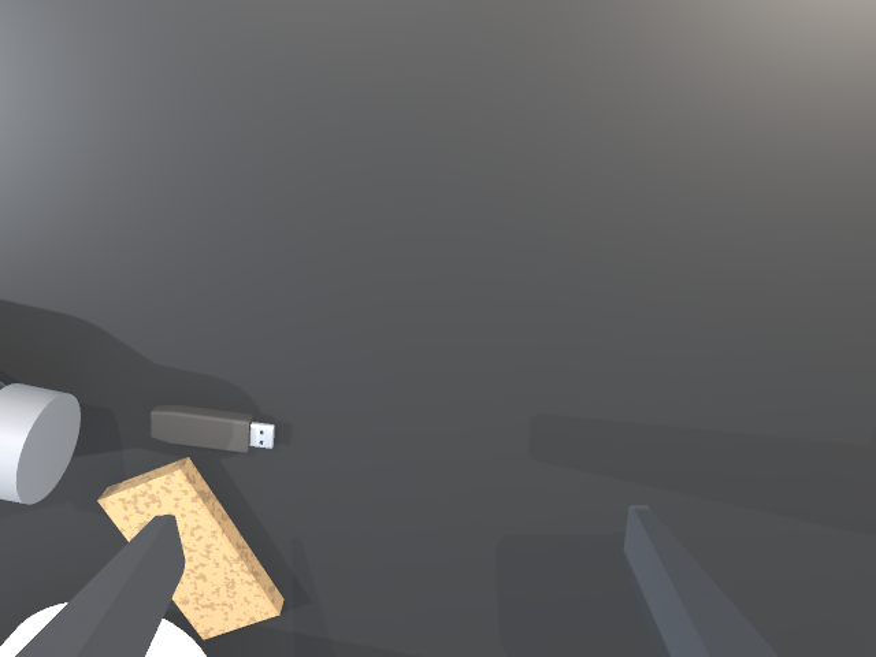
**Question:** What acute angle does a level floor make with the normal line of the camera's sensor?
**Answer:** 68°

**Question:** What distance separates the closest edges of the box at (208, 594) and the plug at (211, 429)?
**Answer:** 0.7 cm

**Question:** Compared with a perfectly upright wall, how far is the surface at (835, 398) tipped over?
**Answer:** 90°

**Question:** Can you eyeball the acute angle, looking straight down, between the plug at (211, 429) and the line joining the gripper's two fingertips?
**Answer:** 10°

